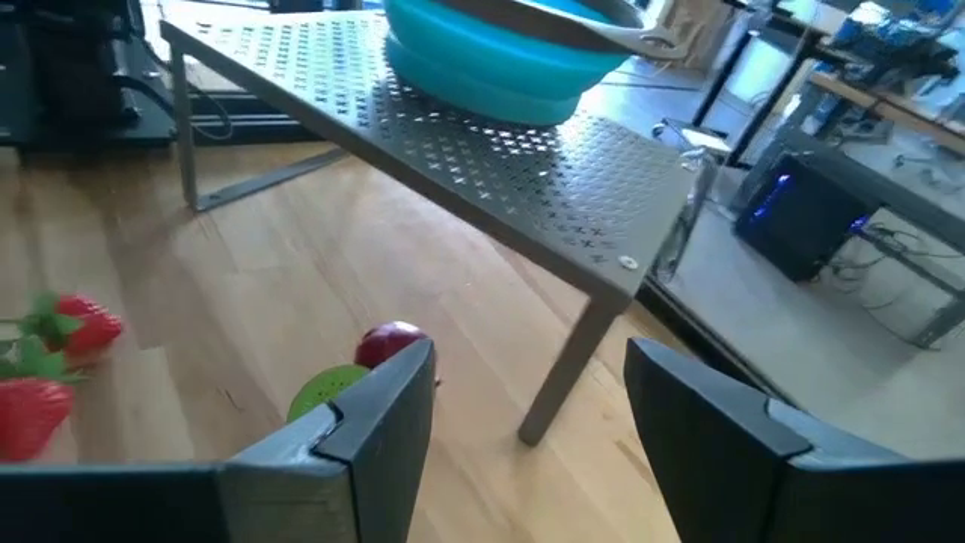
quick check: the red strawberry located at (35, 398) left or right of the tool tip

left

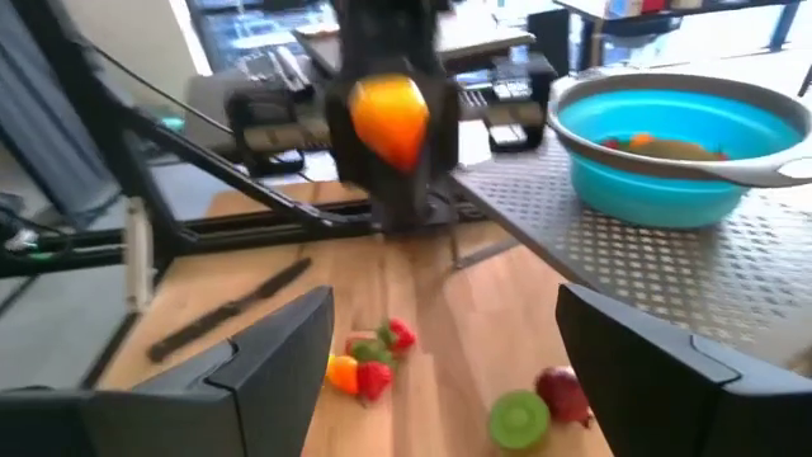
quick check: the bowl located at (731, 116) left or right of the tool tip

right

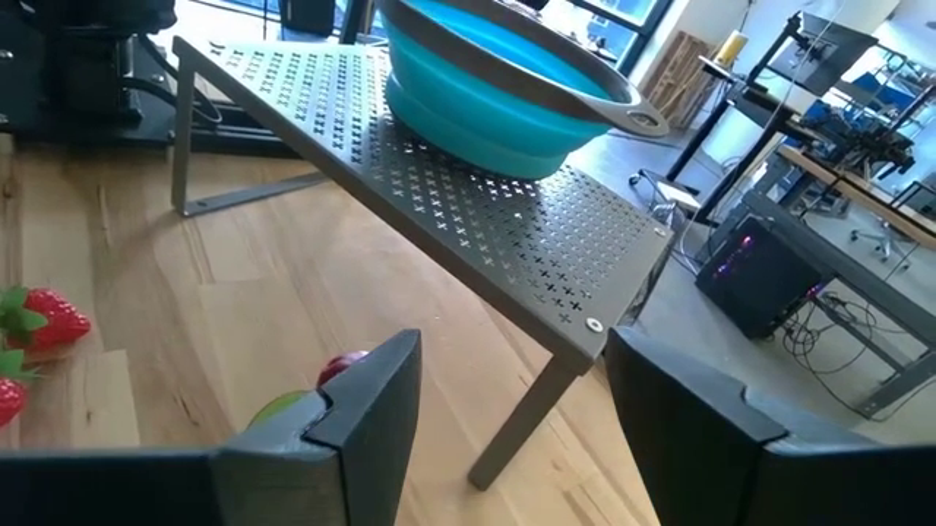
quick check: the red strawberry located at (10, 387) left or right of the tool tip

left

